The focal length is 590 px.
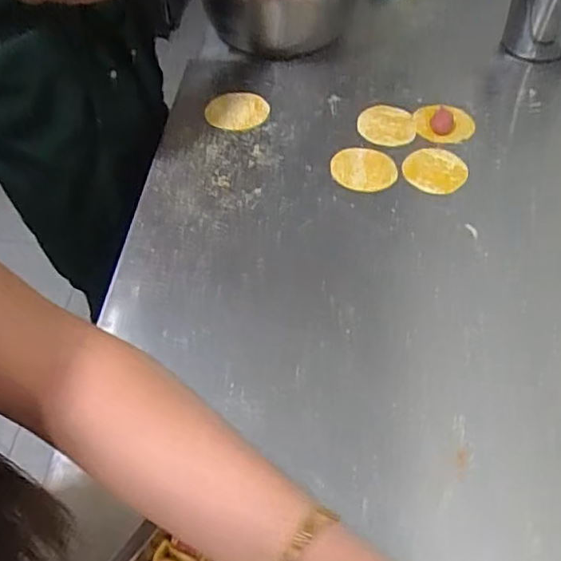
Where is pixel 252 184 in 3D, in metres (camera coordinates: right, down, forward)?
(-0.035, -0.121, 0.754)

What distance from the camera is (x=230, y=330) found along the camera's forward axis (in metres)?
0.624

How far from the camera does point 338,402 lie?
56.6 centimetres

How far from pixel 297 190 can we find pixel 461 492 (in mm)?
408

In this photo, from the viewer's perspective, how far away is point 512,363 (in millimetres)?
589

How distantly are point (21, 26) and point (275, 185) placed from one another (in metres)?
0.370

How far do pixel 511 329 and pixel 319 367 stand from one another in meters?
0.205

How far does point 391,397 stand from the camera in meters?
0.562

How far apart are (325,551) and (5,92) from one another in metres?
0.709

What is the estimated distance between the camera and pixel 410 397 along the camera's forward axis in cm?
56.4

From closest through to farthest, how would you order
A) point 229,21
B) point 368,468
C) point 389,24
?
1. point 368,468
2. point 229,21
3. point 389,24

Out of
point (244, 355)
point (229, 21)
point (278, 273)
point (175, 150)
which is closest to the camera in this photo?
point (244, 355)

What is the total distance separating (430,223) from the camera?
709 millimetres

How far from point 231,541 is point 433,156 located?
61.4 cm

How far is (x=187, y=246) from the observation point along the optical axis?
27.42 inches

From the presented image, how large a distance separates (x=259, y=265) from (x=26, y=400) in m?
0.386

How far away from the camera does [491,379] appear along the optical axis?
57.9 cm

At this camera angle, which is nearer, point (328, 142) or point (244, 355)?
point (244, 355)

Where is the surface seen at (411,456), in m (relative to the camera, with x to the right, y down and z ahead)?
(0.120, 0.160, 0.539)

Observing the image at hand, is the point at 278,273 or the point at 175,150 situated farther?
the point at 175,150

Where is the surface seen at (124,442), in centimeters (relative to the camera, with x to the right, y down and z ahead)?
(-8.2, 8.5, 31.3)

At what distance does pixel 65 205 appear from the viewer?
859mm

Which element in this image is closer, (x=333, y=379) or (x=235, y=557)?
(x=235, y=557)
